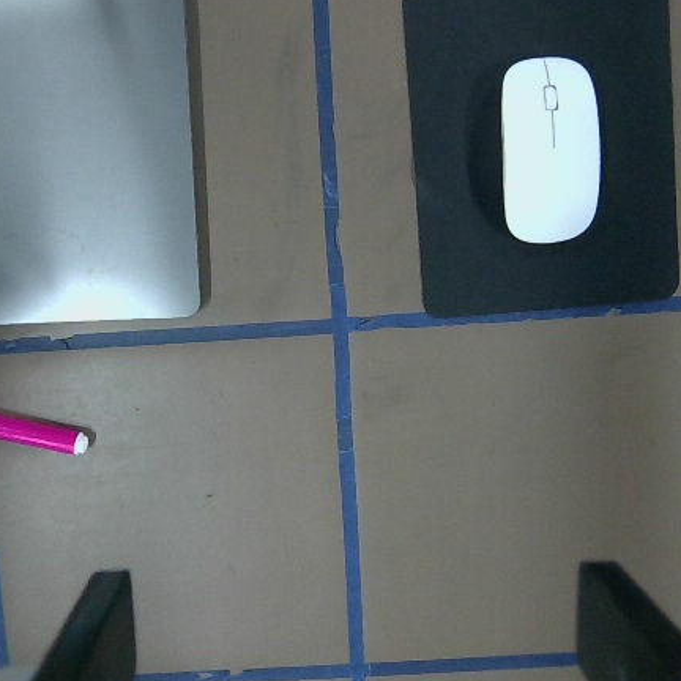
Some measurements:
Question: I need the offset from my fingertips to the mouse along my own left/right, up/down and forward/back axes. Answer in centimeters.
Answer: 14.1 right; 14.4 up; 29.5 forward

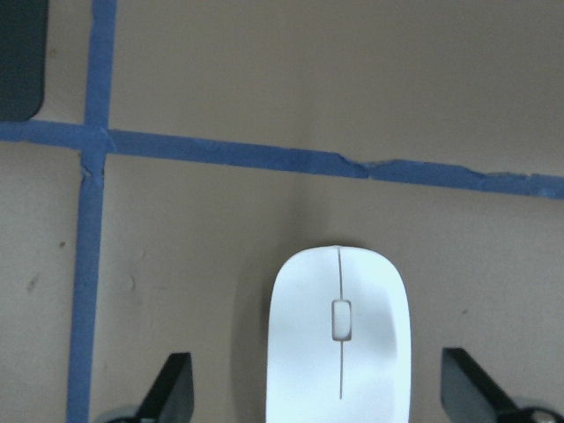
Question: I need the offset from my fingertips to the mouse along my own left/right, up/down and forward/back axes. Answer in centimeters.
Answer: 1.0 right; 0.1 up; 0.5 forward

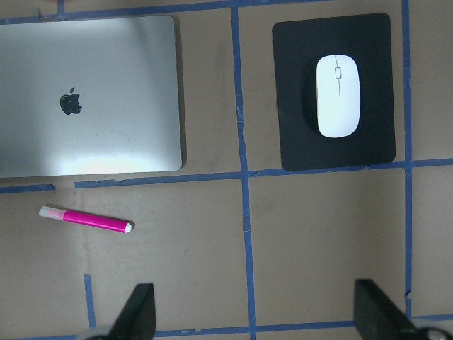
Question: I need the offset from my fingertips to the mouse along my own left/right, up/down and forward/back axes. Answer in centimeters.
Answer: 13.5 right; 16.3 up; 30.0 forward

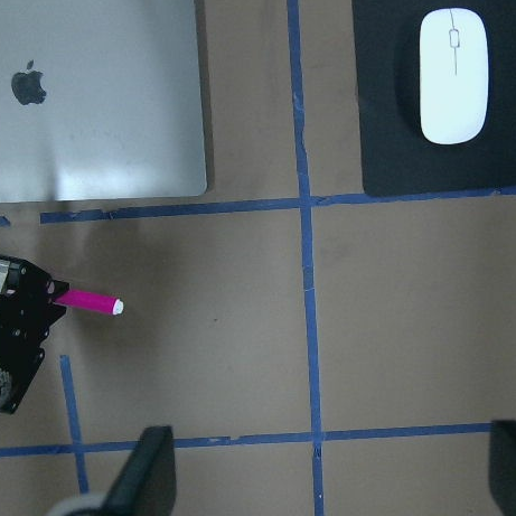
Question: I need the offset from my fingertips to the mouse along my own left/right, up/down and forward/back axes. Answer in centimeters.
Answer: 12.5 right; 21.2 up; 30.0 forward

